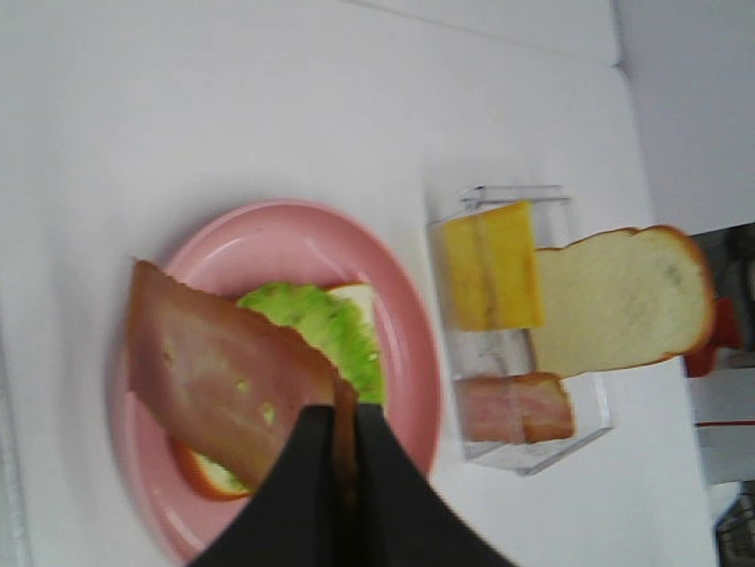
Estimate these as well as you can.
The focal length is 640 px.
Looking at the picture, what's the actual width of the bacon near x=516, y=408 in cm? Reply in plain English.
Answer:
The bacon near x=516, y=408: about 4.3 centimetres.
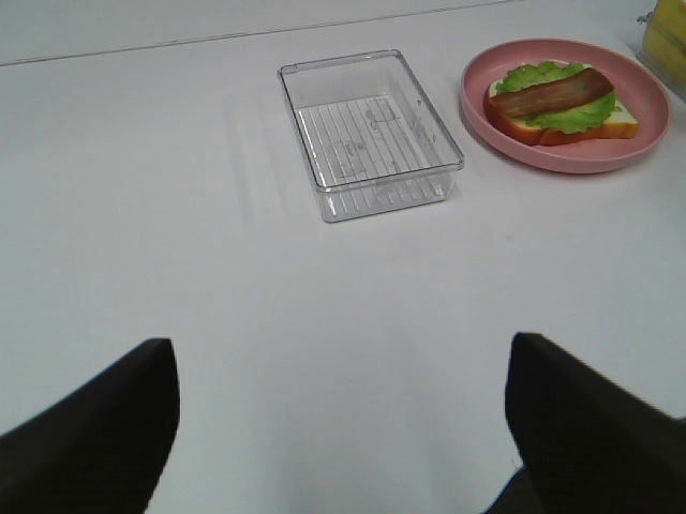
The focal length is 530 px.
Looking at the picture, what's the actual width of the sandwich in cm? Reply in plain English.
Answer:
The sandwich: about 13.1 centimetres.
